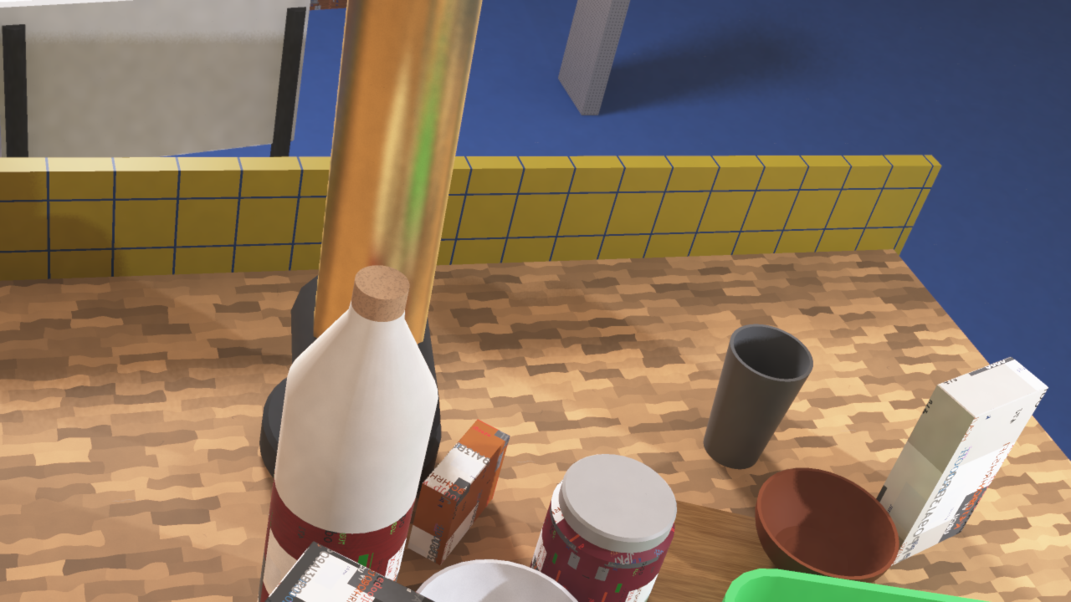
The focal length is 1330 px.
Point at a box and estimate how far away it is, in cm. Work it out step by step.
Location: (957, 452)
Opposite edges: (898, 541), (1010, 357)
Size in pixels = √((1010 − 898)² + (541 − 357)²) = 215 px
Real size ≈ 17.1 cm
Distance = focal length × real size / size in pixels = 1330 × 17.1 / 215 = 105.8 cm
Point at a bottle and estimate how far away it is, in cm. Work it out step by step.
Location: (352, 436)
Opposite edges: (280, 428), (426, 447)
Size in pixels = √((426 − 280)² + (447 − 428)²) = 147 px
Real size ≈ 8.5 cm
Distance = focal length × real size / size in pixels = 1330 × 8.5 / 147 = 76.9 cm
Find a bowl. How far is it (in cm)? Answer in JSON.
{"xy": [824, 526], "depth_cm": 108.9}
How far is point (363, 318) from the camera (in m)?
0.725
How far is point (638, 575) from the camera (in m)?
0.919
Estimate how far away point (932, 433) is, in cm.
101.7
